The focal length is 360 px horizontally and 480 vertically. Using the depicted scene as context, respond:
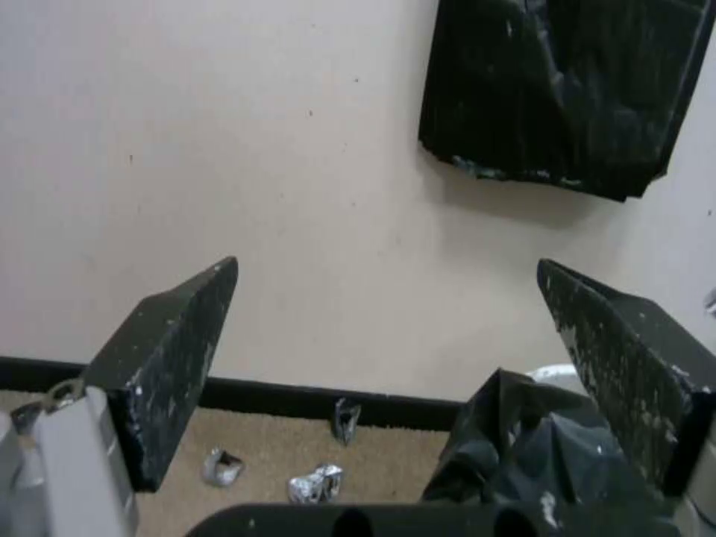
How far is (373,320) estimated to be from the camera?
642 mm

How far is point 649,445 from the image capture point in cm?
7.8

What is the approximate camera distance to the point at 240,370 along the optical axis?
2.216ft

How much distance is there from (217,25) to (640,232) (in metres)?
0.679

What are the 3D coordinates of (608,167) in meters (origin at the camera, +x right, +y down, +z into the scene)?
(0.331, -0.103, 0.480)

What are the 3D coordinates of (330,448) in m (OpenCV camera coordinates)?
(-0.051, 0.242, 0.661)

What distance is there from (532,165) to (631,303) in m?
0.439

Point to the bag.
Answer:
(523, 447)

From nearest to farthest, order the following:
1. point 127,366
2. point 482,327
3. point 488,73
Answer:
point 127,366 < point 488,73 < point 482,327

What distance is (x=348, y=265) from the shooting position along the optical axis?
23.75 inches

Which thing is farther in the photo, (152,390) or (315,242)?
(315,242)

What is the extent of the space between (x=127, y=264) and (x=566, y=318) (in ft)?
2.165

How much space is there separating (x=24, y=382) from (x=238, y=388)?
1.300ft

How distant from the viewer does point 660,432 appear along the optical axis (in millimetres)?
75

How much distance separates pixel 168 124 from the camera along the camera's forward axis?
521mm

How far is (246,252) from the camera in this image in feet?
1.942

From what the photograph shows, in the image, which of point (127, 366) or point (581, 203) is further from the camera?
point (581, 203)

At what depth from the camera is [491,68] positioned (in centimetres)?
45.5
